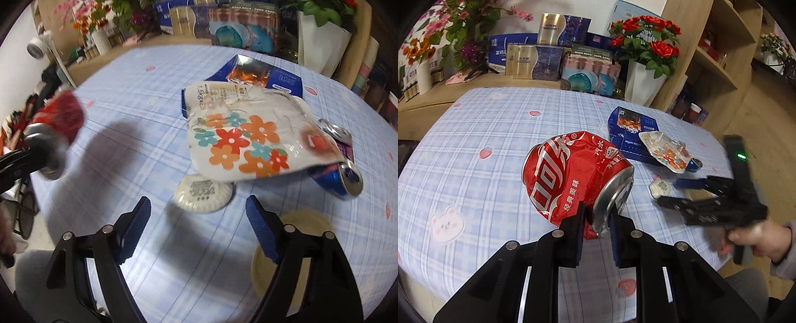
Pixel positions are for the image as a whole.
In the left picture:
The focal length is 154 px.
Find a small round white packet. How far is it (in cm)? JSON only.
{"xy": [203, 196], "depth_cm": 12.9}
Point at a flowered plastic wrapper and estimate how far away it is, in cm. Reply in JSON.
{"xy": [238, 142], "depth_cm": 11.1}
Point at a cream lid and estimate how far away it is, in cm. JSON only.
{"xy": [307, 220], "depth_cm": 10.7}
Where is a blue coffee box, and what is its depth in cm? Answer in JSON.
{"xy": [273, 74], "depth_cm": 18.6}
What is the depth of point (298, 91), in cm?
16.8
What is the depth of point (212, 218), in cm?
12.9
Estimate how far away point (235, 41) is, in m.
0.328
